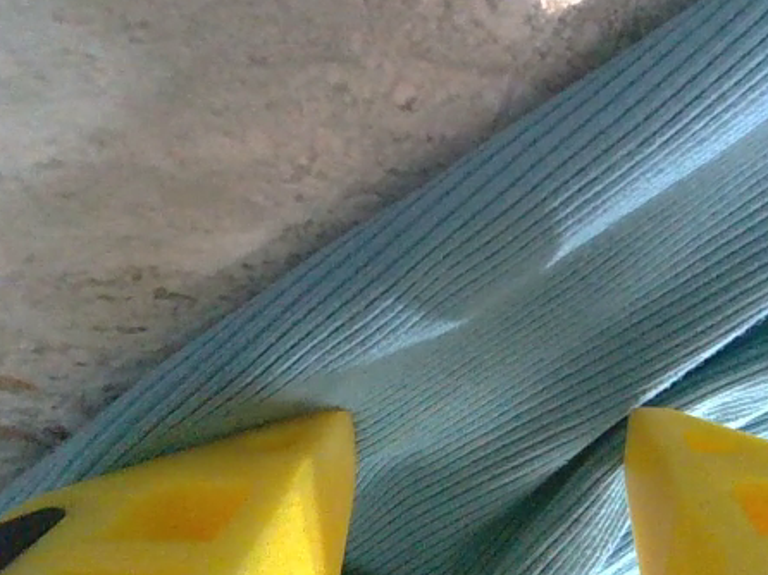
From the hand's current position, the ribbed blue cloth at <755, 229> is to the right.
